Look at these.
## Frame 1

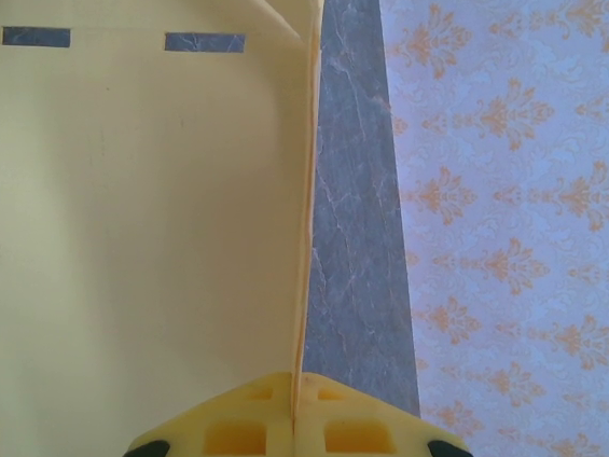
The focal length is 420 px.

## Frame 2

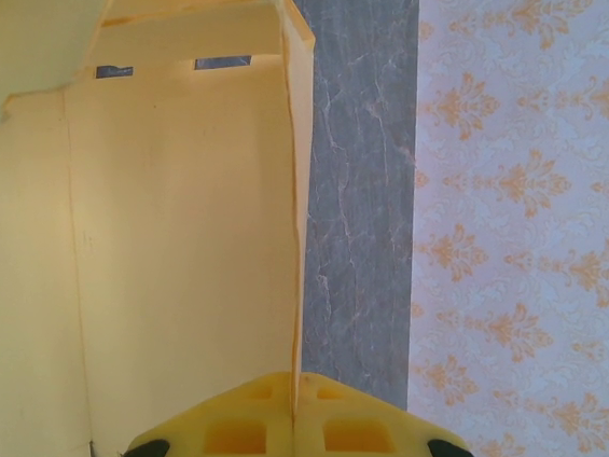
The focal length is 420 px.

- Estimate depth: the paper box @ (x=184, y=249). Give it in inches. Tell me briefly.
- Roughly 6 in.
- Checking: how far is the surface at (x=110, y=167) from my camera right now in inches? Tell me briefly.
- 6 in from the camera.
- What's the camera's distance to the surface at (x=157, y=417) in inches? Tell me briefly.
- Somewhere near 6 in.
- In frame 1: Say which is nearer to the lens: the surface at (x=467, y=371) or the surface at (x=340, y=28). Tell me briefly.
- The surface at (x=340, y=28) is nearer the lens.
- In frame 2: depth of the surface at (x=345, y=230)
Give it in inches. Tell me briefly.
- That's 13 in.
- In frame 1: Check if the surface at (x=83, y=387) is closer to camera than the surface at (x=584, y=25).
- yes
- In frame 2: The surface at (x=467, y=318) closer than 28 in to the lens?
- yes
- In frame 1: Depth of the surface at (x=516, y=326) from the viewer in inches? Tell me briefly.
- Maybe 17 in.
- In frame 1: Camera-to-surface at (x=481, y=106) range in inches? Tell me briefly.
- About 15 in.
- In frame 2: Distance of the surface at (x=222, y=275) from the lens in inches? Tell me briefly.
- I'd estimate 6 in.
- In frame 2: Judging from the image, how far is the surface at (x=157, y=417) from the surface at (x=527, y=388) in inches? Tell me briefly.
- My estimate is 15 in.
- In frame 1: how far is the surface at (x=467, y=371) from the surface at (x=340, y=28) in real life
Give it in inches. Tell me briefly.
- Just about 15 in.
